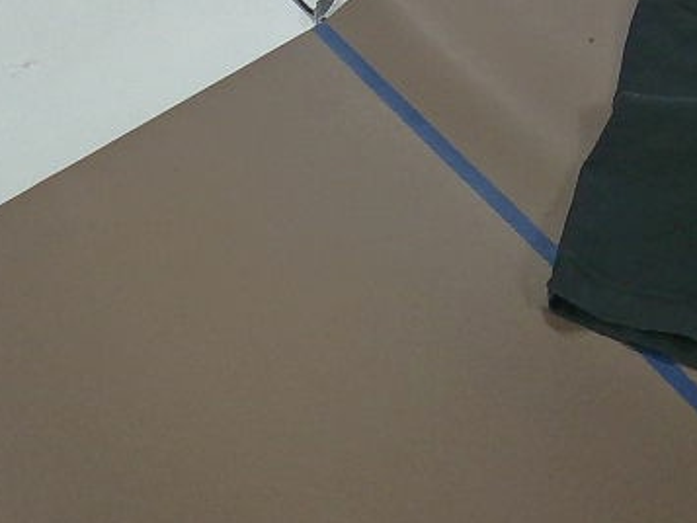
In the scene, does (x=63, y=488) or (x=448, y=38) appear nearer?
(x=63, y=488)

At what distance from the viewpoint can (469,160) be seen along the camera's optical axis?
1.675 feet

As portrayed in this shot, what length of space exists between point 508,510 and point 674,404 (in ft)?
0.313

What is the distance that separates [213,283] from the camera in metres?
0.479

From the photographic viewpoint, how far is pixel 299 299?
0.473m

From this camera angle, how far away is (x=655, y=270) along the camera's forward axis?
0.470 meters

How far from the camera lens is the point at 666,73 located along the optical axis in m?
0.533

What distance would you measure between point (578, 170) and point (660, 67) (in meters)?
0.088

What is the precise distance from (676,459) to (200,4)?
19.50 inches

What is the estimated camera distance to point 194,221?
498 millimetres

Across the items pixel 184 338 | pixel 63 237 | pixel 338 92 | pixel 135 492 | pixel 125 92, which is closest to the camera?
pixel 135 492

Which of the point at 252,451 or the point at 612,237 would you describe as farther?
the point at 612,237

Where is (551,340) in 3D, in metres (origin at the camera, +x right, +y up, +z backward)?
(0.100, -0.039, -0.457)

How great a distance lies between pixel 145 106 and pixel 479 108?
268 mm

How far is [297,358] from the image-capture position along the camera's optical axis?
17.99 inches

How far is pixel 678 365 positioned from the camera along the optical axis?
0.448m

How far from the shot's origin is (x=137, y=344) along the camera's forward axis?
464 mm

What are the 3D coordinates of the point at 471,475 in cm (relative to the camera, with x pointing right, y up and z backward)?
(5.6, -9.8, -42.5)

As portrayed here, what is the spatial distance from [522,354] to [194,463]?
0.168 metres

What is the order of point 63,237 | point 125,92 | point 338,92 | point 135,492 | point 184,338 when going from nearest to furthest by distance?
point 135,492 → point 184,338 → point 63,237 → point 338,92 → point 125,92

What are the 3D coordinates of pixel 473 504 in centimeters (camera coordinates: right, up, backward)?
(5.6, -11.0, -41.8)

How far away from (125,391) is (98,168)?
13.9 centimetres
